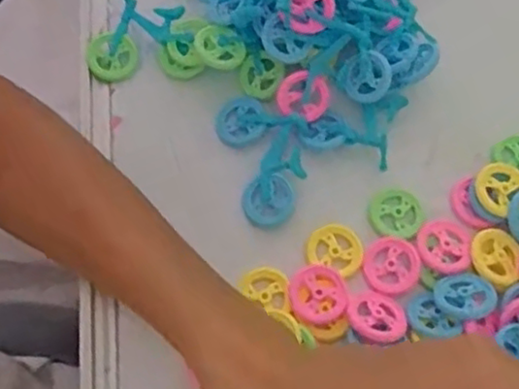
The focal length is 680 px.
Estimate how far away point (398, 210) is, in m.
0.366
